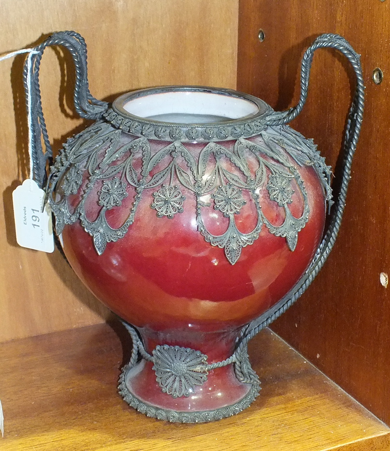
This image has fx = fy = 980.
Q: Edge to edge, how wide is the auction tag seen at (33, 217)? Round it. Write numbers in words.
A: One inch.
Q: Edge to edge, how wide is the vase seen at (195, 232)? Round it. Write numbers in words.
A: Eight inches.
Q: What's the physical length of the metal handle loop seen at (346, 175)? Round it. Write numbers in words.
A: Eight inches.
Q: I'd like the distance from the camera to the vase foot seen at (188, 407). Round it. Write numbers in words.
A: Twenty-six inches.
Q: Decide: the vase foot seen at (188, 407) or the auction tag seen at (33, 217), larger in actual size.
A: The vase foot.
